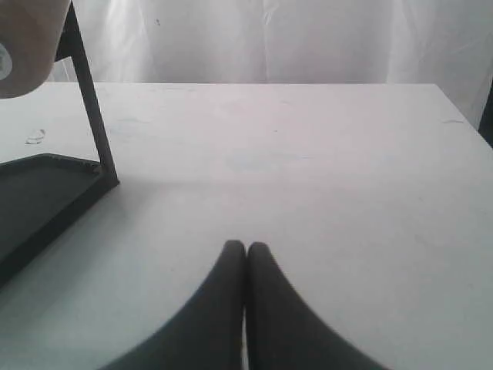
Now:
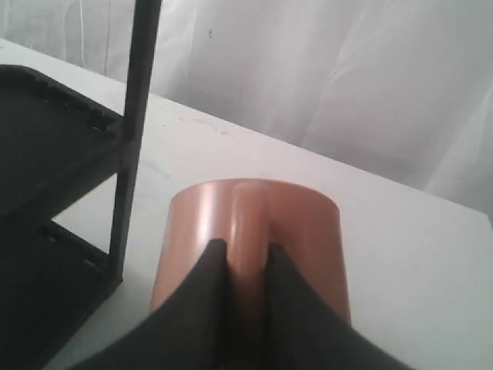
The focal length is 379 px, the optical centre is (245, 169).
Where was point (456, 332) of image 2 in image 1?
[409, 151]
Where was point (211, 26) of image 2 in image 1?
[156, 13]
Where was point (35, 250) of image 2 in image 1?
[49, 175]
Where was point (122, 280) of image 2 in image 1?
[119, 182]
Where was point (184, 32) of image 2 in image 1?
[138, 27]
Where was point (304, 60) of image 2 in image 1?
[238, 12]
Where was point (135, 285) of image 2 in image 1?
[130, 181]
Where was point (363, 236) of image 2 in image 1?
[320, 118]
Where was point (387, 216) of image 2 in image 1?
[342, 102]
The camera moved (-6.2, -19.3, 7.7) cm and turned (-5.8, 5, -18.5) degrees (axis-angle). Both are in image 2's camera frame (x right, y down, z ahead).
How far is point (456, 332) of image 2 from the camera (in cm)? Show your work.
In image 1: (409, 151)
Lens distortion: small
Without the rotation = (409, 151) rotated by (5.8, -5, 18.5) degrees = (375, 161)
Shift in y = 161 - 332 = -171 px
Pixels from centre = 161 - 169 = -8 px
Depth = (focal length · move down - pixels from centre · move ahead) / shift = (379 · (-19.3) - (-8) · 7.7) / (-171) = (-7314.7 - (-61.6)) / (-171) = -7253.1 / (-171) = 42.4 cm
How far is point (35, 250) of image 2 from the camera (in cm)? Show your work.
In image 1: (49, 175)
Lens distortion: small
Without the rotation = (49, 175) rotated by (5.8, -5, 18.5) degrees = (18, 64)
Shift in y = 64 - 250 = -186 px
Pixels from centre = 64 - 169 = -105 px
Depth = (focal length · move down - pixels from centre · move ahead) / shift = (379 · (-19.3) - (-105) · 7.7) / (-186) = (-7314.7 - (-808.5)) / (-186) = -6506.2 / (-186) = 35.0 cm
